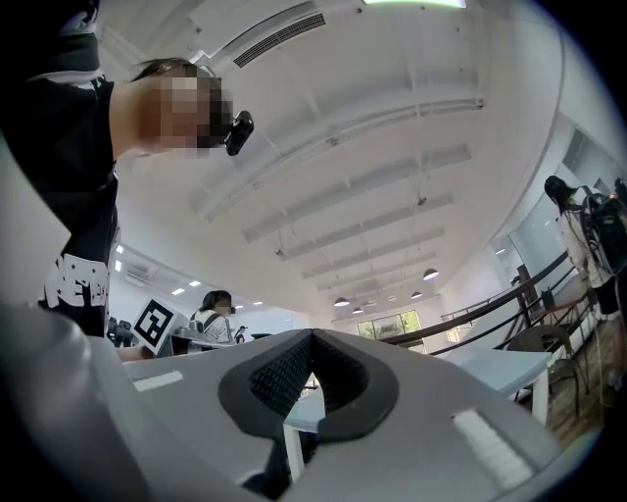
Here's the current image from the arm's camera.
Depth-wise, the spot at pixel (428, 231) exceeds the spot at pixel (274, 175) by 2.22 m.
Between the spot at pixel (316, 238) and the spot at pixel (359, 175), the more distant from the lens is the spot at pixel (316, 238).
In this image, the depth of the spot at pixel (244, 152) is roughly 1.84 m.
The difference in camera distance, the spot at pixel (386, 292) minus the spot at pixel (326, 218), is 3.62 m.
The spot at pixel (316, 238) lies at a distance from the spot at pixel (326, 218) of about 0.87 m.
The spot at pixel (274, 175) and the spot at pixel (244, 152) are 0.59 m apart.
